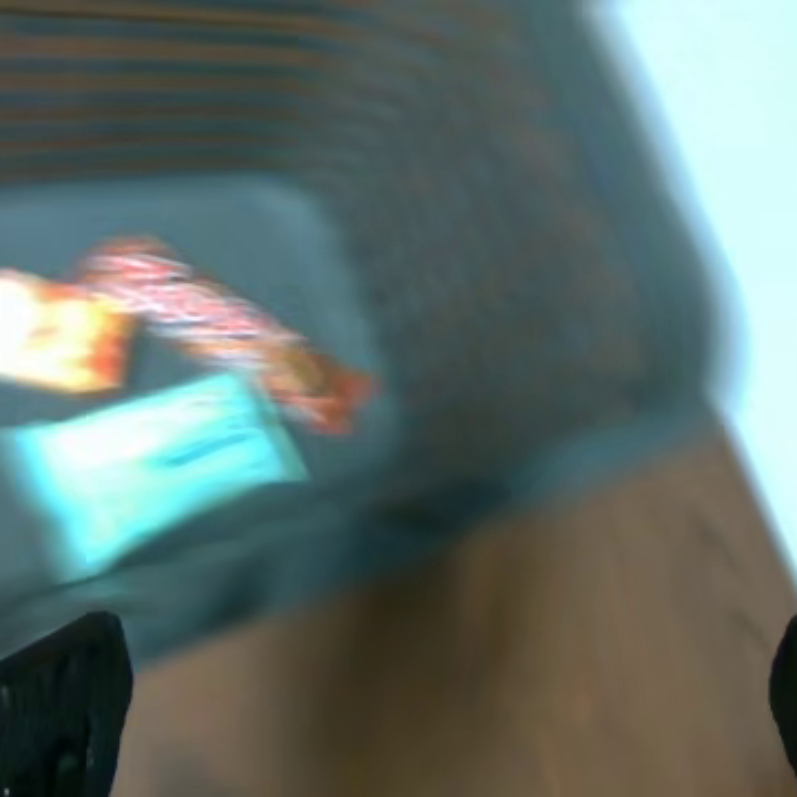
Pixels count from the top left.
Aligning the TCP with the snack bag at (226, 333) requires a shift to the left.
Only counting the approach direction, the snack bag at (226, 333) is forward of the fingertip plane by 347 millimeters.
